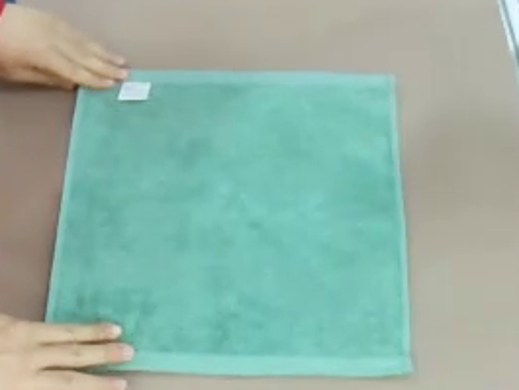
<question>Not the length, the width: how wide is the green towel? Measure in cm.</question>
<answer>34.7</answer>
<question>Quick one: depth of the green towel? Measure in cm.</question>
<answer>69.7</answer>
